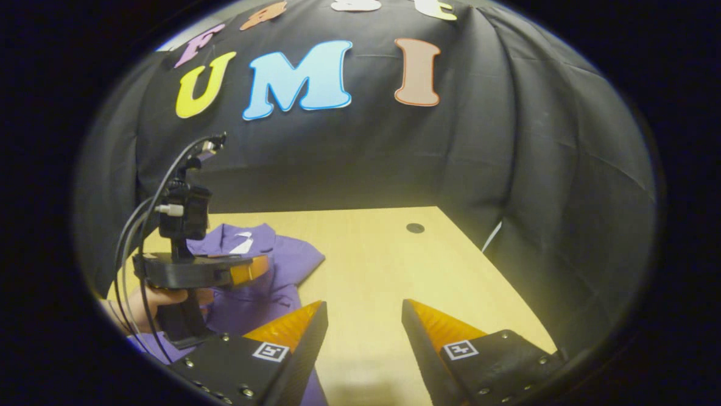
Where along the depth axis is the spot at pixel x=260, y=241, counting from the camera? 448 millimeters.
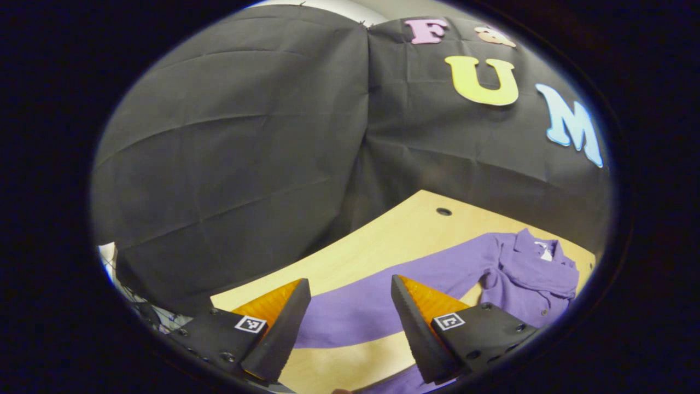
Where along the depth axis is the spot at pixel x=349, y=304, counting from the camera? 226 millimeters.
